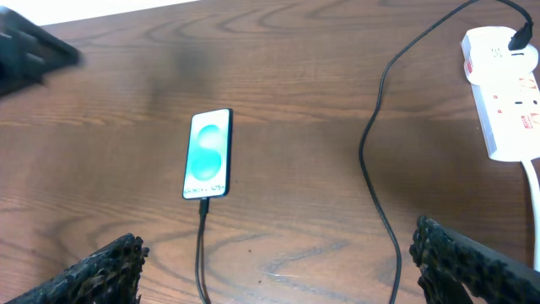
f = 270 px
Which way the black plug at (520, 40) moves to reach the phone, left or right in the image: left.
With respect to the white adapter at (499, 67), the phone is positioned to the left in the frame.
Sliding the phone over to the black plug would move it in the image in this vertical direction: up.
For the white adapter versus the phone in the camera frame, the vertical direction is up.
